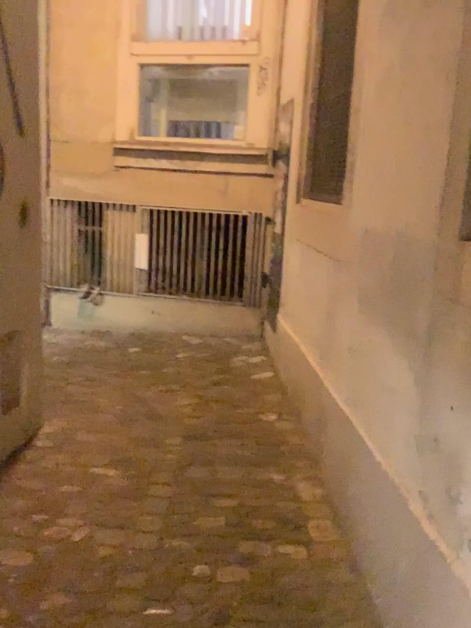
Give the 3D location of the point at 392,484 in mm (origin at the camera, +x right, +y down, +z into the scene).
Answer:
(381, 414, 1891)

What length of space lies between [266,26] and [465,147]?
3414 millimetres

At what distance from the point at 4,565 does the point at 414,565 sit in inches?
45.7

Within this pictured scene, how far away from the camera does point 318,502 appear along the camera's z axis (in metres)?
2.62

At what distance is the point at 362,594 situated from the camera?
6.88ft

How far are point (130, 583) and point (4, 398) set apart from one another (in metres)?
1.03

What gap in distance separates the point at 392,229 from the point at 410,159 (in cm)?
20

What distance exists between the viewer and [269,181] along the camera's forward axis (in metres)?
4.69

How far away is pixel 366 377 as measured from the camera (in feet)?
7.21

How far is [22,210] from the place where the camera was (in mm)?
2875

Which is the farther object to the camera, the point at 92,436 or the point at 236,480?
the point at 92,436

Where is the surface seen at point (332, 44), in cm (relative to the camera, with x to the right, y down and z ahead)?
(39, -108, 320)

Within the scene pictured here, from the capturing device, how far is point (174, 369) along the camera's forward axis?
4.16m

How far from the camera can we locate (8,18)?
2674 mm

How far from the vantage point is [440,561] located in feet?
4.90

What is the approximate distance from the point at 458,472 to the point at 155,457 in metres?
1.67

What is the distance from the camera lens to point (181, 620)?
1980 mm

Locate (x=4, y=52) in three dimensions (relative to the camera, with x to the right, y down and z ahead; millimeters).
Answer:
(-787, -891, 2675)

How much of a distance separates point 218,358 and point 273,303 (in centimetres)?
59
